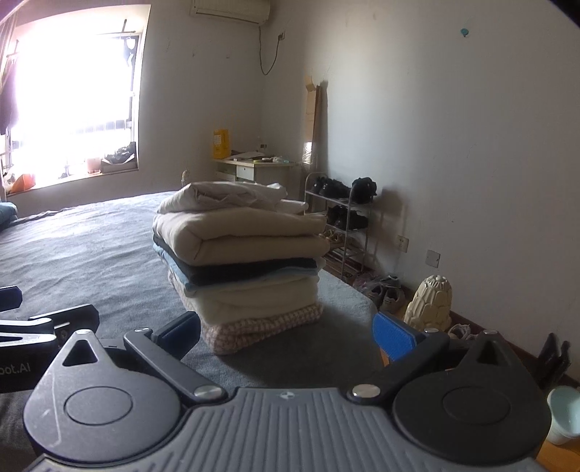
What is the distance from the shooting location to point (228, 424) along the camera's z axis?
1.83 inches

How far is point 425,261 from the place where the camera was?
1383 mm

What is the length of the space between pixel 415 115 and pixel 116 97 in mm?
2869

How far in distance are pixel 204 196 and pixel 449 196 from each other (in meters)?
1.271

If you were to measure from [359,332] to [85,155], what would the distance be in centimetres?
306.1

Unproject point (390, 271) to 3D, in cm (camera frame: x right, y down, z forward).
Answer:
(62.5, 12.7, 159.2)

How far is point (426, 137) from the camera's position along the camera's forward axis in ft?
4.000

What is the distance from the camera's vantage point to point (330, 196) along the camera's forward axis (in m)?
1.632

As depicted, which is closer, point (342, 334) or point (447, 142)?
point (342, 334)

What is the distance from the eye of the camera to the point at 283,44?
6.327 ft

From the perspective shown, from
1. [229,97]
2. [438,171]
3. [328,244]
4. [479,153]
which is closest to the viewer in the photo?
[328,244]

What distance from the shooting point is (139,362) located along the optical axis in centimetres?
7.1

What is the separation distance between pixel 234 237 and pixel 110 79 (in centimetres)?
305.2

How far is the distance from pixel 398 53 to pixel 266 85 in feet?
4.692

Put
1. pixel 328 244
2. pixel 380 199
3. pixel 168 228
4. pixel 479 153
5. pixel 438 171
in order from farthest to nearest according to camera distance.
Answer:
pixel 380 199 > pixel 438 171 > pixel 479 153 > pixel 328 244 > pixel 168 228

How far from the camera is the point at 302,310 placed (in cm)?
48.1

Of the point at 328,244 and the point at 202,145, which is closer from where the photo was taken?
the point at 328,244

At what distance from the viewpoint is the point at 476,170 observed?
1.034 meters

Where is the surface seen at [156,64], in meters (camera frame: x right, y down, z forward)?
(-1.153, -1.619, 1.745)

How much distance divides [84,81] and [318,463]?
10.881ft

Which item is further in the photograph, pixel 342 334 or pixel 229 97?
pixel 229 97

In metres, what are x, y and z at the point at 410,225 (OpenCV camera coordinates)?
(0.691, -0.142, 1.426)

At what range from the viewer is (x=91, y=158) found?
2.029 metres
